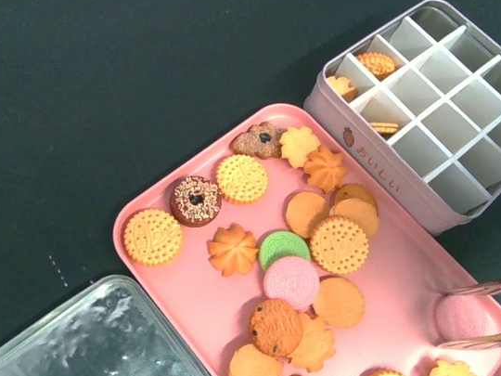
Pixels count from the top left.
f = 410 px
Which of the white gridded tin at (481, 116) or the round golden cookie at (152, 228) would need the larger backdrop to be photographed in full? The white gridded tin
If the length of the round golden cookie is found by multiplying the length of the white gridded tin at (481, 116) by some factor, would a factor smaller than 1 be wrong? No
If you cut the picture in two and binned the half with the white gridded tin at (481, 116), which half, left or right, did you bin? Right
Bucketing x into two bins where bin 0 is the right half, which does the round golden cookie fall in, column 0 or column 1? Column 1
